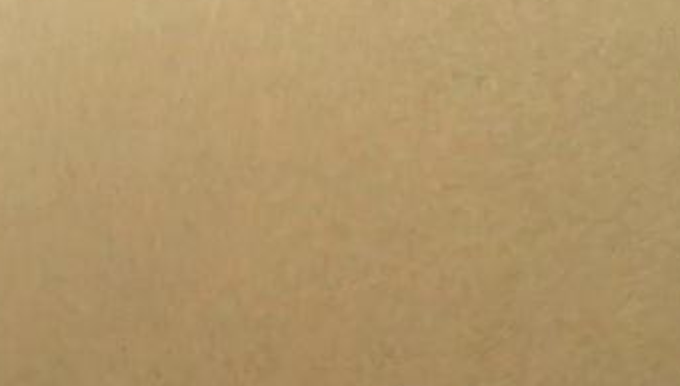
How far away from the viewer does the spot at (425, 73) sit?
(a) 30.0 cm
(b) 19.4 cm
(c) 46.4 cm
b
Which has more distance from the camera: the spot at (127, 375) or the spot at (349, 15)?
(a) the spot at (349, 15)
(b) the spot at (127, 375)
a
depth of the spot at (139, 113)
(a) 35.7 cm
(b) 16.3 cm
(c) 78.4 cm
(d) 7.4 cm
b
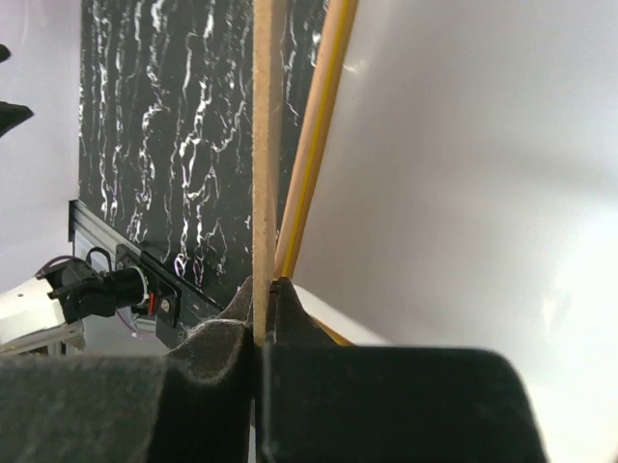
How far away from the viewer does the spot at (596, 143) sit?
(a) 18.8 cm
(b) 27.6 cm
b
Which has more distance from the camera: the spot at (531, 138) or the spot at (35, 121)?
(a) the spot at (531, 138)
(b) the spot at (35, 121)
b
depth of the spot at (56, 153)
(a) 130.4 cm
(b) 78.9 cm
b
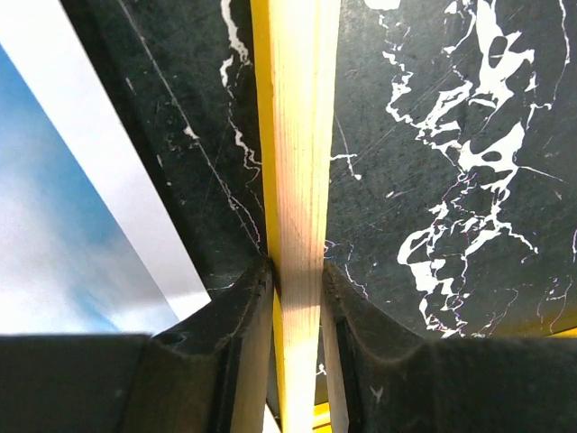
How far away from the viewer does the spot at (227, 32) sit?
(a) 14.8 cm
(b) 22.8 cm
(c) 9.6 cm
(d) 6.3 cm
c
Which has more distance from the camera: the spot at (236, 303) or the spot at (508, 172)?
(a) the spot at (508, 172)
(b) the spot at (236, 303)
a
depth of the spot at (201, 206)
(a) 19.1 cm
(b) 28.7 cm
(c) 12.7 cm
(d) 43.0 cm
c
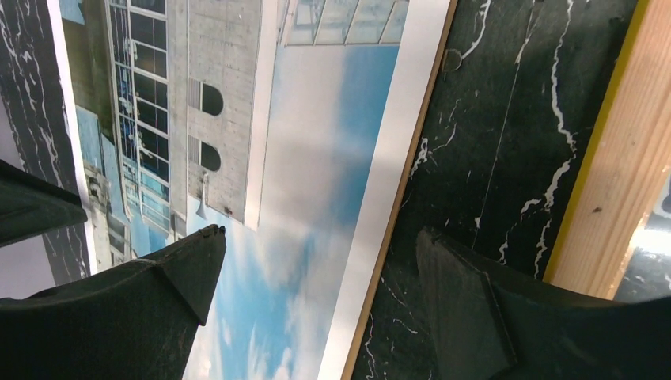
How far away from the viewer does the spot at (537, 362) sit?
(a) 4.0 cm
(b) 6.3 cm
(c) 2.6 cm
b
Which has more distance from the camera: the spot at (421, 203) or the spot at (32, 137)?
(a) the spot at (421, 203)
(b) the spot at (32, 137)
b
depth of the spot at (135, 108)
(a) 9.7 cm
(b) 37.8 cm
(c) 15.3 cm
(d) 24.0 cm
d
